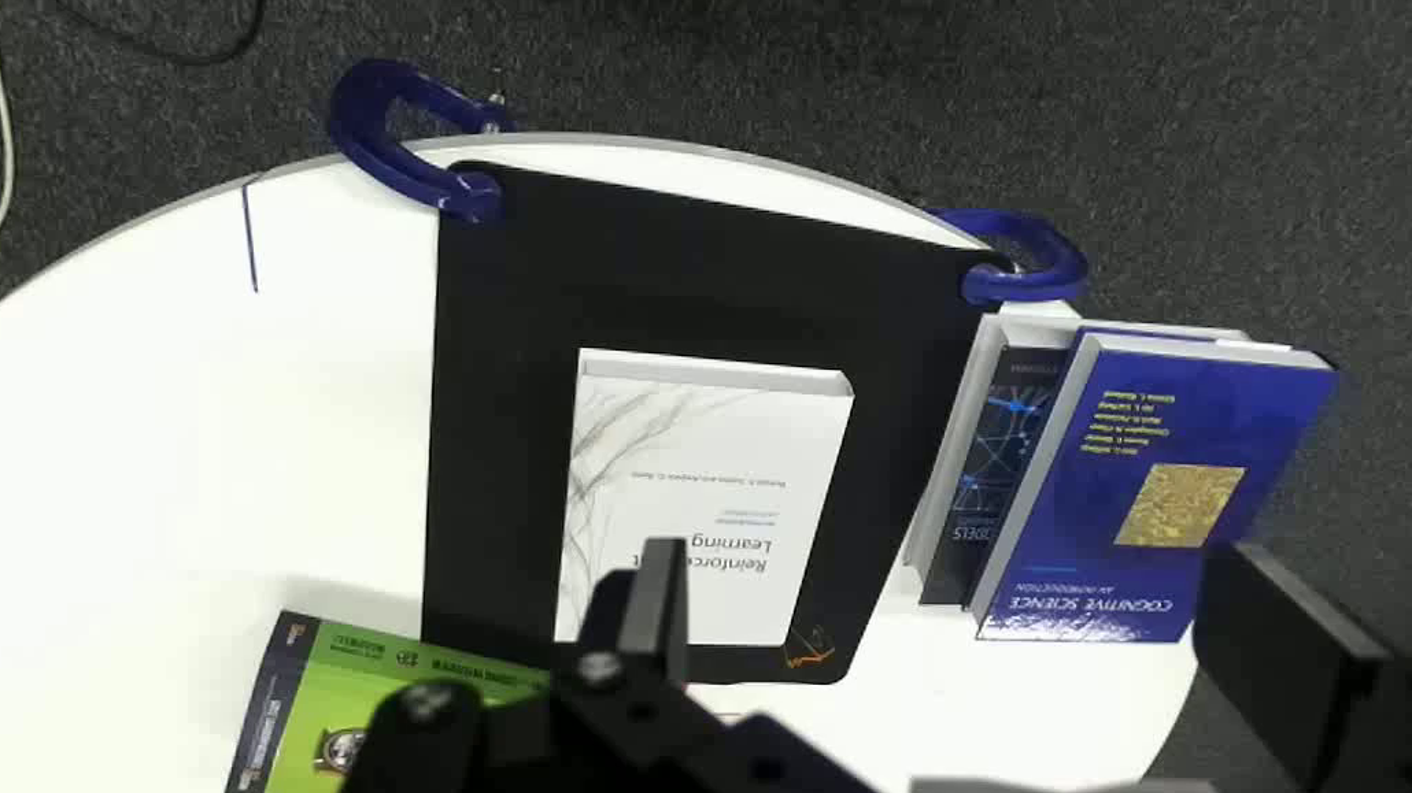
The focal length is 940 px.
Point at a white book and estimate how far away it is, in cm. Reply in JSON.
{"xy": [701, 515], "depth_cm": 66.9}
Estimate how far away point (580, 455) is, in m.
0.627
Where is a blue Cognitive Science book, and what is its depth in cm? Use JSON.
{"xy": [1126, 515], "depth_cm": 68.9}
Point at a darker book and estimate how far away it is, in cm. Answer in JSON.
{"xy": [994, 473], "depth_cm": 68.3}
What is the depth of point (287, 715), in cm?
73.0
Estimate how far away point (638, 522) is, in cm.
66.6
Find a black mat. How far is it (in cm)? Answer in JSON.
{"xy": [713, 270], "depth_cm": 60.2}
